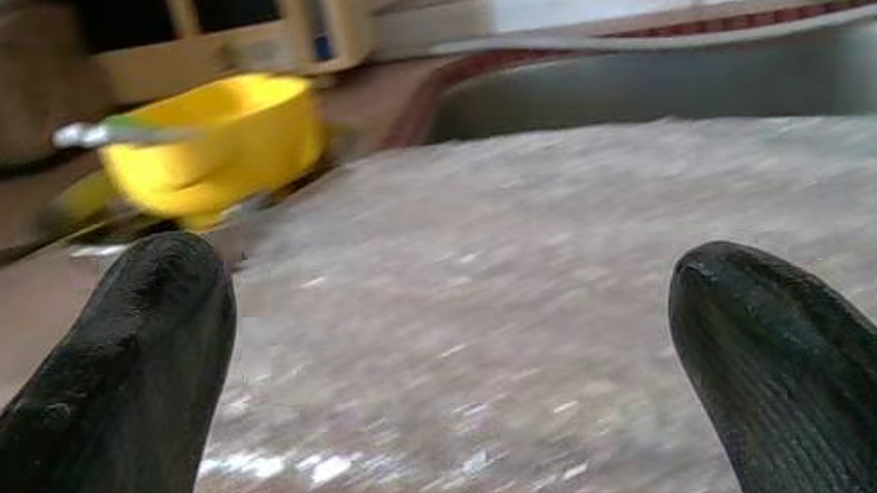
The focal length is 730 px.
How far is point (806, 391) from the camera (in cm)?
7.3
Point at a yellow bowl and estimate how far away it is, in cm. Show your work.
Position in the image: (257, 124)
Edge pixels: (119, 187), (318, 115)
Size in pixels = √((318 - 119)² + (187 - 115)²) = 212 px
Physical size ≈ 10.4 cm
Depth = focal length × physical size / size in pixels = 730 × 10.4 / 212 = 35.8 cm
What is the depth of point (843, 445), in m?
0.07
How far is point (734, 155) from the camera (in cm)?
29.1
